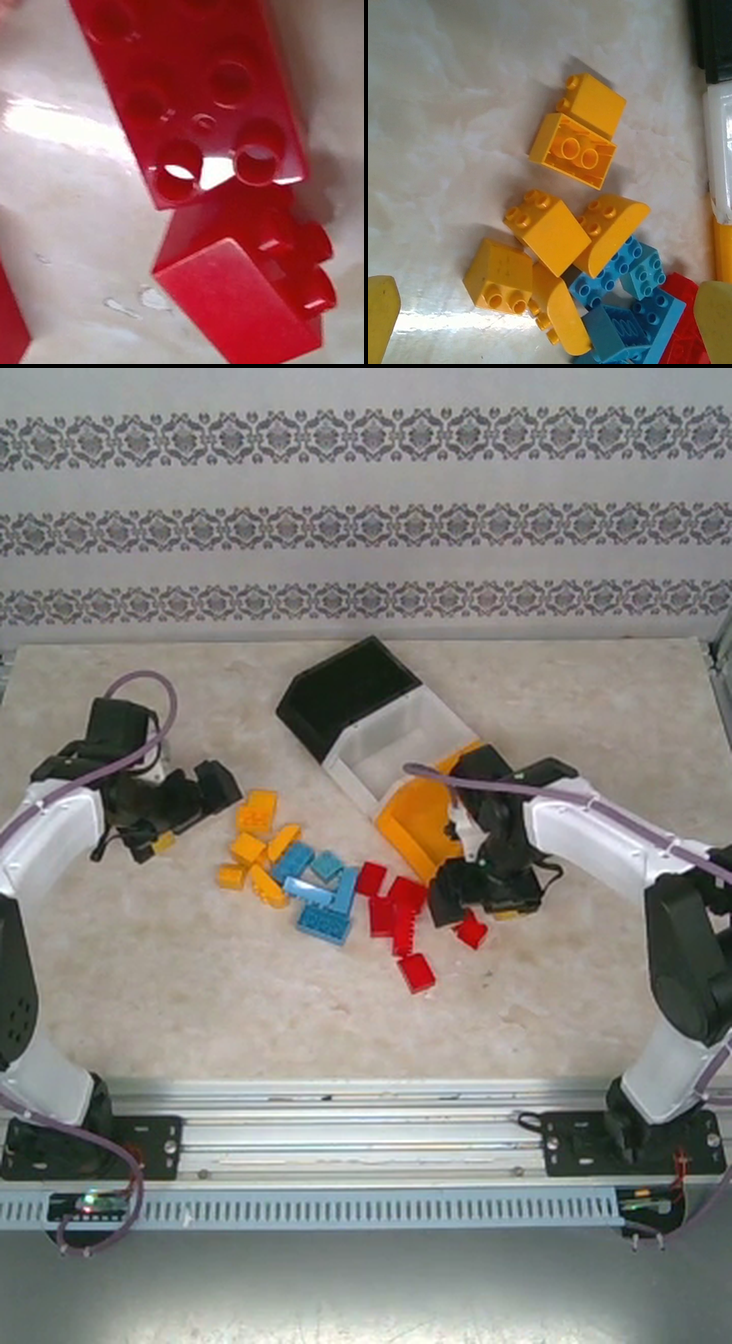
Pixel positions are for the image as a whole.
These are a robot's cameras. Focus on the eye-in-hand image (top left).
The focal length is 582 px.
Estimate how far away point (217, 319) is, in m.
0.113
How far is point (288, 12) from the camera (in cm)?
11.4
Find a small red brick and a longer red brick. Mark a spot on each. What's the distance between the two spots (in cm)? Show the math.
Small red brick: pixel (245, 294), depth ≈ 10.9 cm
Longer red brick: pixel (193, 80), depth ≈ 10.2 cm
Difference in the image plane ≈ 4.0 cm
Depth difference = 10.9 − 10.2 = 0.7 cm
Total distance = √(difference in the image plane² + depth difference²) = √(4.0² + 0.7²) = 4.1 cm
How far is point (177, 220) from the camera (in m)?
0.121
